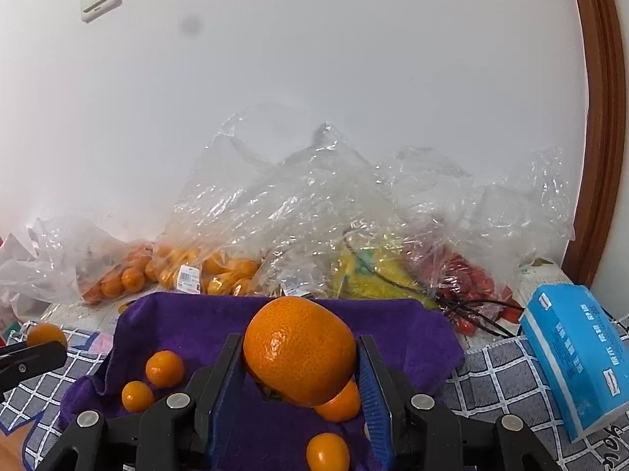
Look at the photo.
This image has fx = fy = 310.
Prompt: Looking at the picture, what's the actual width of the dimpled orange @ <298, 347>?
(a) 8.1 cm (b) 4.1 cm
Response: b

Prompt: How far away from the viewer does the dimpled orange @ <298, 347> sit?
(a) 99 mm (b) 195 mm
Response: a

